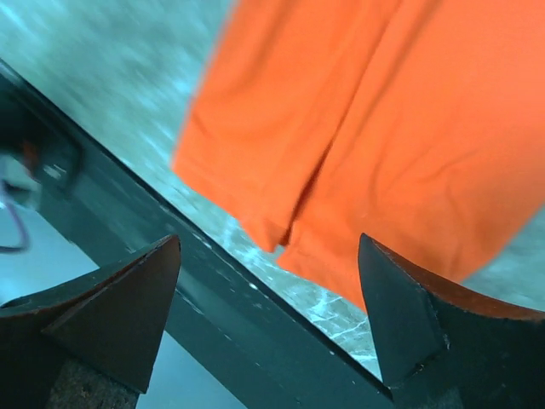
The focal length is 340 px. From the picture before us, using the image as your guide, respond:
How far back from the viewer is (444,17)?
0.17m

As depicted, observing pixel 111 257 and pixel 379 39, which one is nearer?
pixel 379 39

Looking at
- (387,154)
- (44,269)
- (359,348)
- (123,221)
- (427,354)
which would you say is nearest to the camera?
(427,354)

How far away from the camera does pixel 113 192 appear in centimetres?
31.7

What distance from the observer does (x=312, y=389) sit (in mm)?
270

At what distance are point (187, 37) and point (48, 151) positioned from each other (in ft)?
0.66

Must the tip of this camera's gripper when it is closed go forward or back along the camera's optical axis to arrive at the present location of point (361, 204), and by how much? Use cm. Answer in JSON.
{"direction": "forward", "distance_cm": 5.9}

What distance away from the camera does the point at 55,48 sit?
1.007ft

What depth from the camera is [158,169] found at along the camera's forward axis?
288mm

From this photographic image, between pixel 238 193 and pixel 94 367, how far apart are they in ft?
0.55

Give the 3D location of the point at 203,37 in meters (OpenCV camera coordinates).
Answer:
(-0.053, -0.117, 0.235)

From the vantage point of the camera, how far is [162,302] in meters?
0.13

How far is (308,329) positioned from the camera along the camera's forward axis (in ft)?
0.85

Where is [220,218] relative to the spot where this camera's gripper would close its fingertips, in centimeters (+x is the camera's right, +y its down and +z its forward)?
(-4.2, -0.6, 12.2)

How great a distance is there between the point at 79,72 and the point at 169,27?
114 millimetres

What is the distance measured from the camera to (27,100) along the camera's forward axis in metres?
0.34

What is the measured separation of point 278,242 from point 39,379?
0.17 m

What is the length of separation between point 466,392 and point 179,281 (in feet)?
0.90

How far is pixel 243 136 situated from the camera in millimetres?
230

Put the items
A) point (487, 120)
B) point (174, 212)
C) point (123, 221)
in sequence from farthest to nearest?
point (123, 221)
point (174, 212)
point (487, 120)

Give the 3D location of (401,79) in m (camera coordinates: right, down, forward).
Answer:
(0.067, -0.067, 0.181)

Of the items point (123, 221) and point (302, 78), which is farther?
point (123, 221)

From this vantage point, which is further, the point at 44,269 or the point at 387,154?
the point at 44,269

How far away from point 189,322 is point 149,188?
0.13m

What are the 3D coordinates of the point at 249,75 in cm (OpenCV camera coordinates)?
(-2.0, -8.3, 21.7)

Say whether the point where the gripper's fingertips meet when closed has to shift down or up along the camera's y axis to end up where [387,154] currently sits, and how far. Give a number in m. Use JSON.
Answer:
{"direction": "up", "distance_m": 0.046}

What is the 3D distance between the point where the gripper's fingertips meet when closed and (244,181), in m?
0.10
